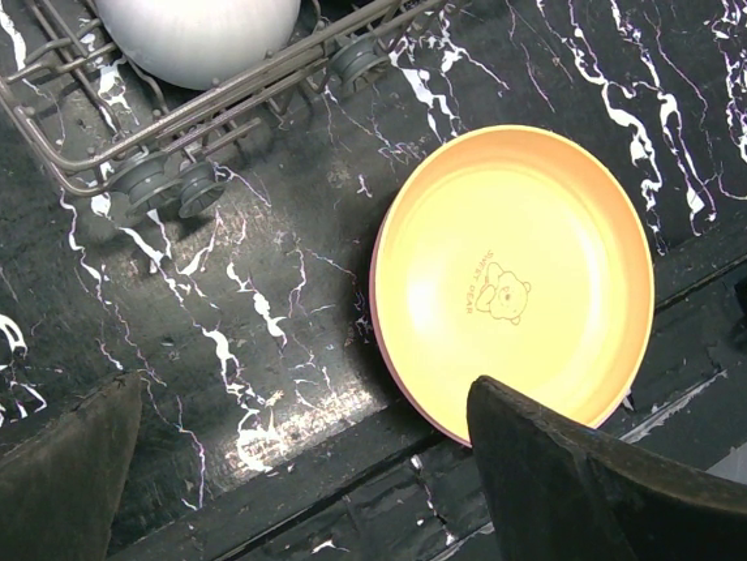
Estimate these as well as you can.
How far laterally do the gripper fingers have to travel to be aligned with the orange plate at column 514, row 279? right: 13.5 centimeters
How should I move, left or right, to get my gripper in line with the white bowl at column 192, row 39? left
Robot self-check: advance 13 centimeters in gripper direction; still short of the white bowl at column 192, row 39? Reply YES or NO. YES
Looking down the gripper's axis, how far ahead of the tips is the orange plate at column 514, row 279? 17.2 centimeters
